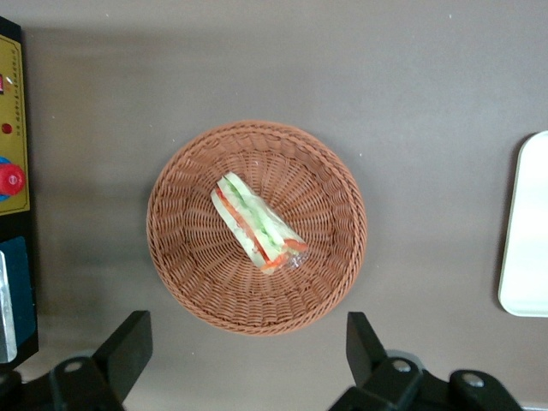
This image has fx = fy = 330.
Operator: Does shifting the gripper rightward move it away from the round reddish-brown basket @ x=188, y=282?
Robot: Yep
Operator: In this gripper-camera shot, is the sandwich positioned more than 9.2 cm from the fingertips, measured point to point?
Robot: Yep
